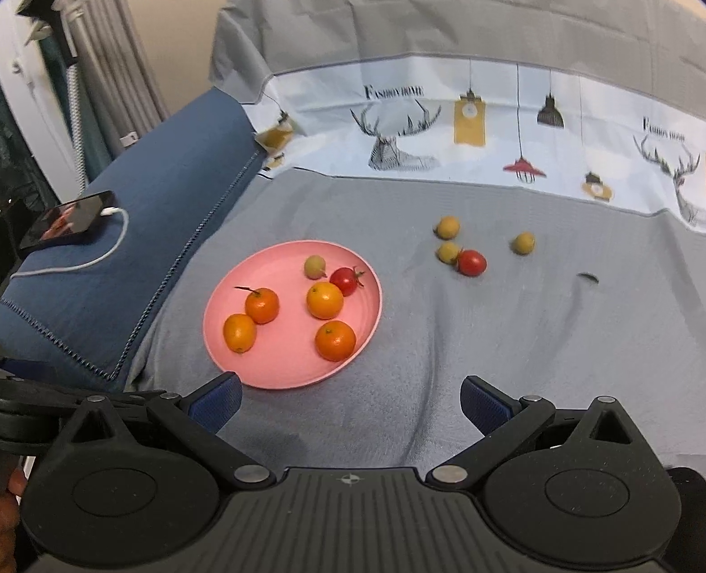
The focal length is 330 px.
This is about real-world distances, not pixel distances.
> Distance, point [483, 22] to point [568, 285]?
Approx. 49.3cm
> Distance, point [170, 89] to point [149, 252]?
Approx. 83.0cm
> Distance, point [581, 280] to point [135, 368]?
Approx. 53.9cm
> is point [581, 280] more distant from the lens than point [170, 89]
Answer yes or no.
No
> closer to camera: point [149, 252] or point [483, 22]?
Point [149, 252]
